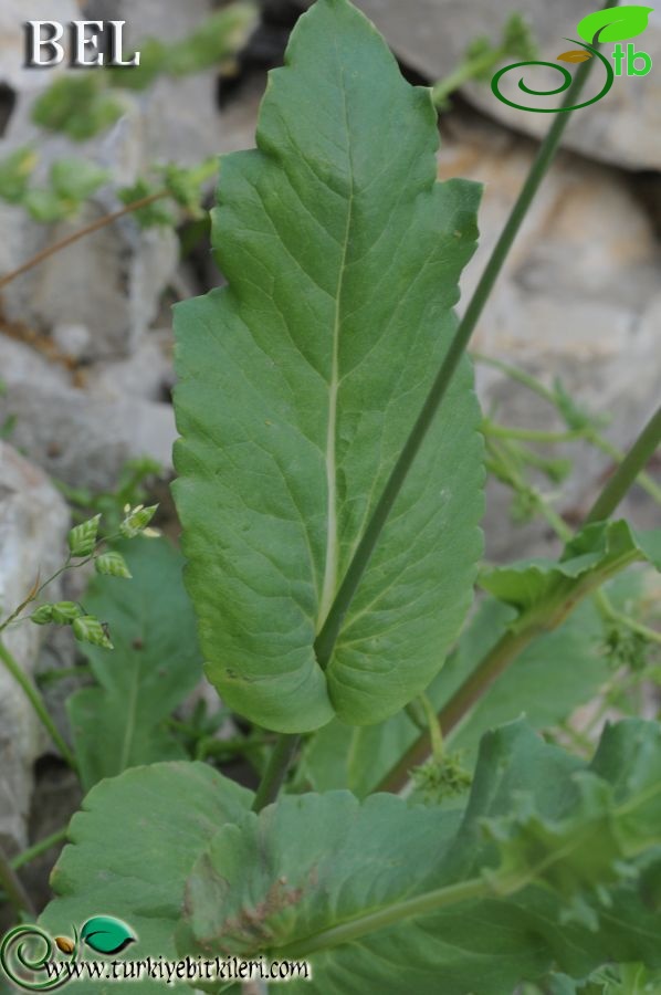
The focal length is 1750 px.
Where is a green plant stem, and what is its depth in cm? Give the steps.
Position in the image: (427, 415)
Opposite edges: (255, 807), (609, 6)
Span in the image = √((609 - 255)² + (807 - 6)²) = 876 px
Physical span ≈ 11.5 cm
Depth = focal length × physical span / span in the image = 1750 × 11.5 / 876 = 23.0 cm
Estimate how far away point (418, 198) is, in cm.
26.2
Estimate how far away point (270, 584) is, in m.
0.260
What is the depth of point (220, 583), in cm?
25.5
